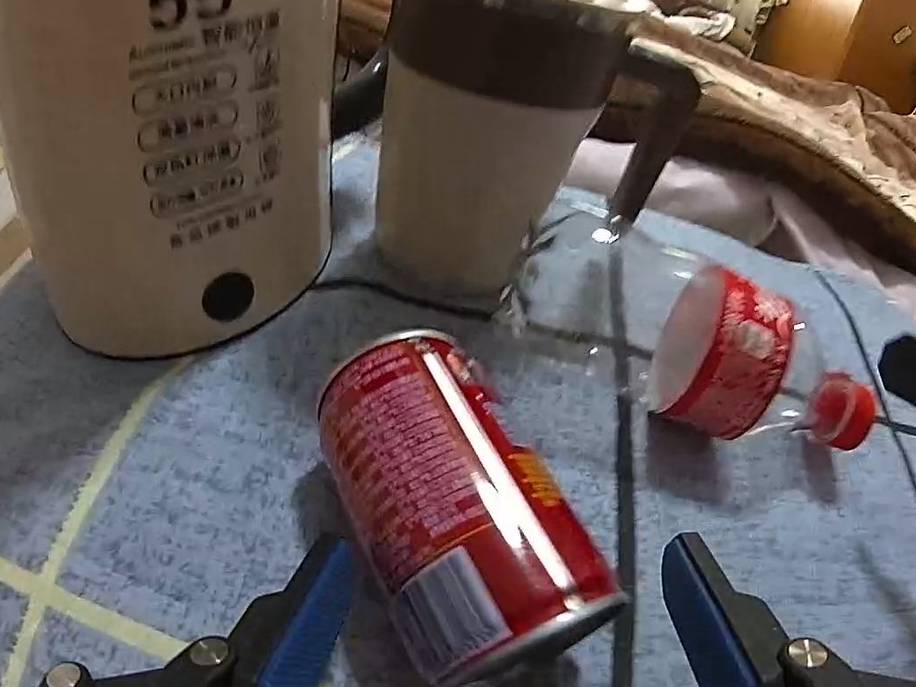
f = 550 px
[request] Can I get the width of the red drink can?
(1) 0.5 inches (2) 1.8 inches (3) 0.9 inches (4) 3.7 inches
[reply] 2
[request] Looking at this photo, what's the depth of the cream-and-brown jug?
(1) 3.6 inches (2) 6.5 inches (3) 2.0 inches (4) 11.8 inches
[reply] 2
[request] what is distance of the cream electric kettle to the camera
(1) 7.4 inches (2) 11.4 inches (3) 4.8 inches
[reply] 3
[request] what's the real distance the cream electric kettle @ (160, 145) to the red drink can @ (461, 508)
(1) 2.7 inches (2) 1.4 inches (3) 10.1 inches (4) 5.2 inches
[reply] 4
